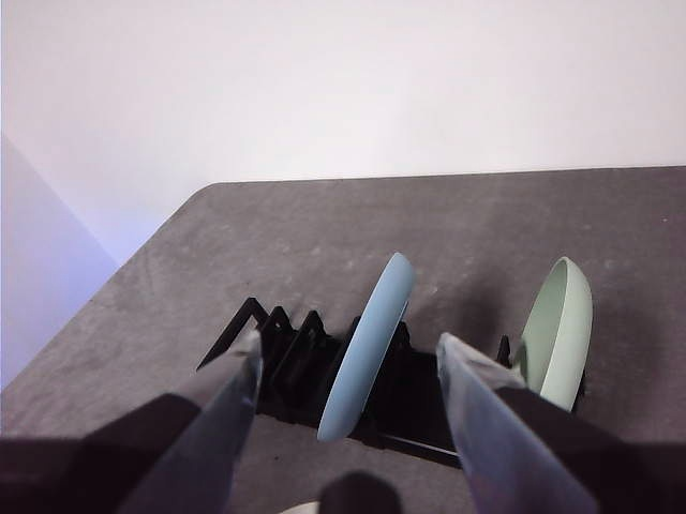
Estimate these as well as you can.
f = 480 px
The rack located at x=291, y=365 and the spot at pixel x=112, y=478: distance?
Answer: 20 inches
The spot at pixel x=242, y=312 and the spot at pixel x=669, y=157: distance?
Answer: 24 inches
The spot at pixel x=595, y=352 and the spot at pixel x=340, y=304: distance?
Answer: 13 inches
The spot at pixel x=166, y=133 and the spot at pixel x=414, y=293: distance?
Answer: 29 inches
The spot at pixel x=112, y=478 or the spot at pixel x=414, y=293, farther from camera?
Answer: the spot at pixel x=414, y=293
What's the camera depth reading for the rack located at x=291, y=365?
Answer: 22 inches
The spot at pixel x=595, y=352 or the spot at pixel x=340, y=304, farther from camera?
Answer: the spot at pixel x=340, y=304
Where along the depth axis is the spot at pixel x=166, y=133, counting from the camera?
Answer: 42 inches
